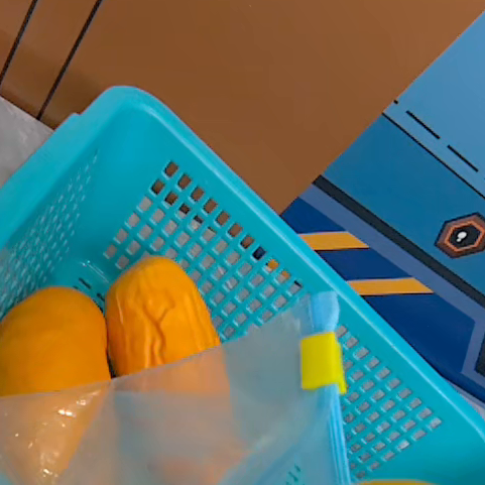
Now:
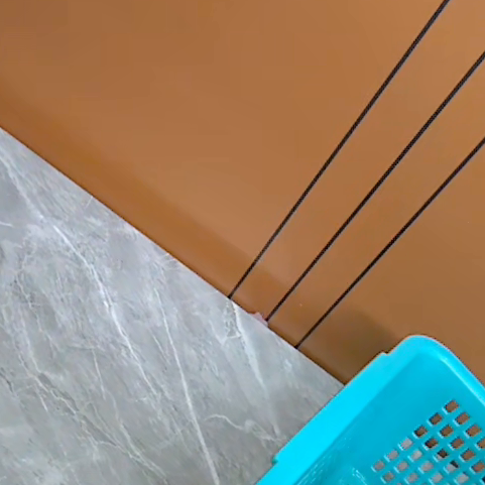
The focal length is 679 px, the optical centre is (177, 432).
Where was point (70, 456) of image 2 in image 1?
out of view
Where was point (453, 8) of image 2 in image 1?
out of view
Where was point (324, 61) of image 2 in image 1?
out of view
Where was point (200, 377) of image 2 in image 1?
out of view
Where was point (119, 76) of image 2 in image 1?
out of view
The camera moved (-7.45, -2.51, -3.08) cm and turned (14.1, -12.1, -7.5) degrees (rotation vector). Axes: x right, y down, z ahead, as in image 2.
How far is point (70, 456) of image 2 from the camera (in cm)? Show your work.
Same point in image 1: out of view, so can't triangulate
Estimated depth ≈ 41.3 cm
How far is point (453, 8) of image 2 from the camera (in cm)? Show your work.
Same point in image 1: out of view, so can't triangulate
Estimated depth ≈ 40.4 cm
